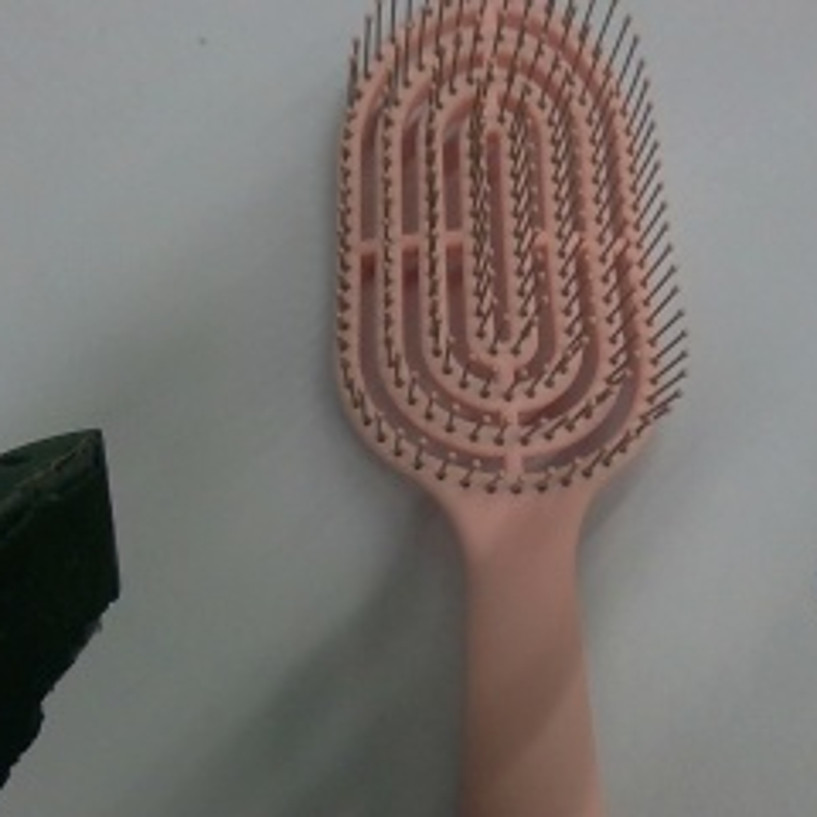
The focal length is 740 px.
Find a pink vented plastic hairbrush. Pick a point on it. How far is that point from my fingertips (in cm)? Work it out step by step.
Where the fingertips would meet: pixel (468, 458), depth ~ 11.4 cm
Pink vented plastic hairbrush: pixel (512, 338), depth ~ 15.8 cm
Ahead = object depth - fingertip depth = 15.8 - 11.4 = 4.4 cm
Right of the fingertips ~ 1.3 cm
Down from the fingertips ~ -2.2 cm
Total distance = sqrt(ahead**2 + right**2 + down**2) = sqrt(4.4**2 + 1.3**2 + (-2.2)**2) = 5.1 cm
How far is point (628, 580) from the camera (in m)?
0.159
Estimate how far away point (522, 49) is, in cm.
17.5
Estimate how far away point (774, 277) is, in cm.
17.8
